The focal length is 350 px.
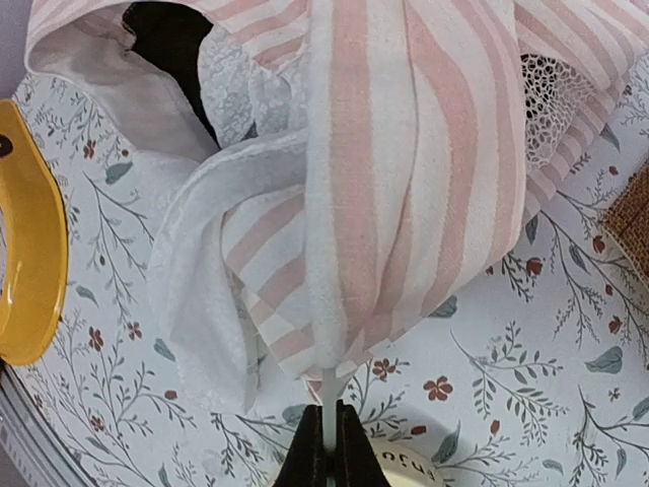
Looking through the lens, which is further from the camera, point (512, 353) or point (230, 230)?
point (512, 353)

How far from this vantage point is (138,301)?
0.734ft

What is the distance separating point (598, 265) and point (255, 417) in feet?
0.801

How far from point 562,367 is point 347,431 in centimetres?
17.7

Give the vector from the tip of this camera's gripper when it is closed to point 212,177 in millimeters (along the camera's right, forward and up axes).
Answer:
(-47, 38, 78)

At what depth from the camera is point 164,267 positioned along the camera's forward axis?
149mm

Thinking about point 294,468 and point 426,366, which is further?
point 426,366

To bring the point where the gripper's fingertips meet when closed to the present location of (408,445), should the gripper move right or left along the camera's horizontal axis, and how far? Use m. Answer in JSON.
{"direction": "right", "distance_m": 0.049}

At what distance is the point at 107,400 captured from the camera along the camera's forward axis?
0.221m

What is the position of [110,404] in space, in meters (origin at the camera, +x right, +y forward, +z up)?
(-0.174, 0.220, -0.131)

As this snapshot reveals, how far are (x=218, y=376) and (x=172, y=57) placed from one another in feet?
0.785

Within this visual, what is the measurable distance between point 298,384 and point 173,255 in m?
0.110

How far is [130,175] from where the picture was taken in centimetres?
23.8

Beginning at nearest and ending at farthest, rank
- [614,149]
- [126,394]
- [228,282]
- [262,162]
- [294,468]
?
1. [294,468]
2. [262,162]
3. [228,282]
4. [614,149]
5. [126,394]

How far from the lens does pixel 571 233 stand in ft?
0.595

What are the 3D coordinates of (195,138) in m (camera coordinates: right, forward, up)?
(-0.084, 0.203, 0.066)

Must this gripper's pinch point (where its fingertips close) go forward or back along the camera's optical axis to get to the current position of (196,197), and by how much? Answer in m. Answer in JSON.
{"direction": "forward", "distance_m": 0.042}

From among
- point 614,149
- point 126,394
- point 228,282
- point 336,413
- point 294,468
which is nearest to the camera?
point 294,468

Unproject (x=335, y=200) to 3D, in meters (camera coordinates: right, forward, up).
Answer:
(0.002, 0.082, 0.010)

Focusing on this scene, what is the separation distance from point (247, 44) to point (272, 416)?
221mm

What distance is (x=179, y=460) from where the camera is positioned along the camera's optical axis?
206 millimetres

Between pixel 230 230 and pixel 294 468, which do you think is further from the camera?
pixel 230 230

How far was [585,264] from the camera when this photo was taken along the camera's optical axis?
0.177m

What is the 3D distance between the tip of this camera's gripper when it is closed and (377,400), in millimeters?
110

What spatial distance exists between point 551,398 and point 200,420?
9.19 inches

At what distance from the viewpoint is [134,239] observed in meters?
0.230

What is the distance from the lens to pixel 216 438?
0.203 metres
